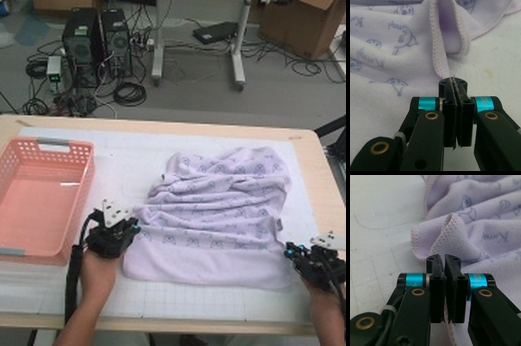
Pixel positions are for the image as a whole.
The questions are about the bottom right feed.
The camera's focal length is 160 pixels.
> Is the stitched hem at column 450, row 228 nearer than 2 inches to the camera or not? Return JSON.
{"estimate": false}
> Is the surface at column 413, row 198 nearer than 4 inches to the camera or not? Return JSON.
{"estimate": false}
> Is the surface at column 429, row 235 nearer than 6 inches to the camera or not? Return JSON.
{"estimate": true}
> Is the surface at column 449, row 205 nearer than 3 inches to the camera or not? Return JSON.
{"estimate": false}
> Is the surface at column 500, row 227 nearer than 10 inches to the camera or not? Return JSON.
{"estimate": true}
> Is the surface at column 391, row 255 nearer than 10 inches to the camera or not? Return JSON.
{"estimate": true}
